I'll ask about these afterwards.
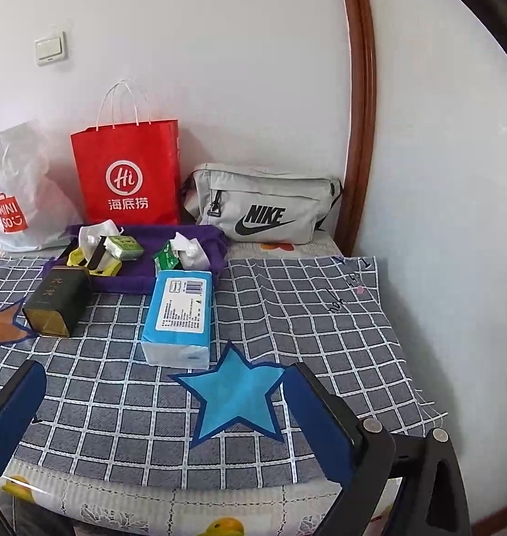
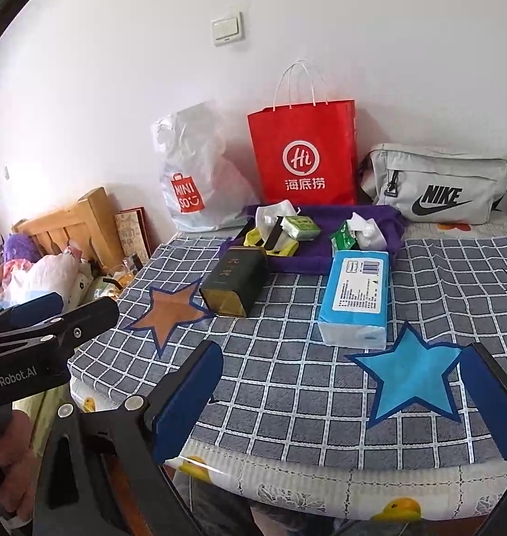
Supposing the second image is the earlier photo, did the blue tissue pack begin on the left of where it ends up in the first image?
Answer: No.
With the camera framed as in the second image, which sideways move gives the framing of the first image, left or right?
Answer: Right.
